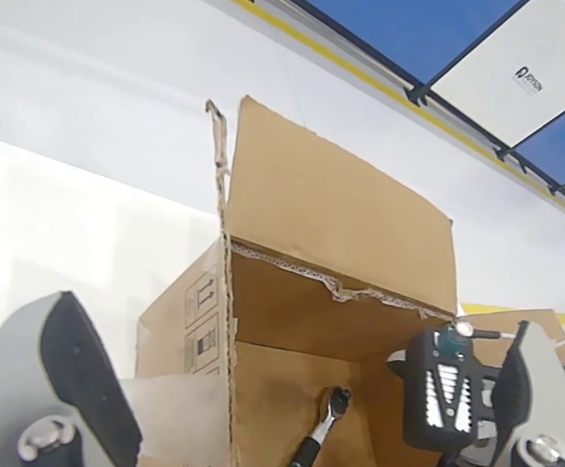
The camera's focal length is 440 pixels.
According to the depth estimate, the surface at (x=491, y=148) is 3.9 m from the camera.
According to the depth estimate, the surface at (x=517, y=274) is 2.9 m from the camera.
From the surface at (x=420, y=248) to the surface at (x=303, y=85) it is 2.0 m.
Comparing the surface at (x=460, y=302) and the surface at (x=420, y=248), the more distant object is the surface at (x=460, y=302).
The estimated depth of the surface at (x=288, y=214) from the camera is 0.4 m.
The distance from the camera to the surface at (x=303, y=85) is 2.3 m.
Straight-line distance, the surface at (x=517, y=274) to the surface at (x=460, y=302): 1.0 m.
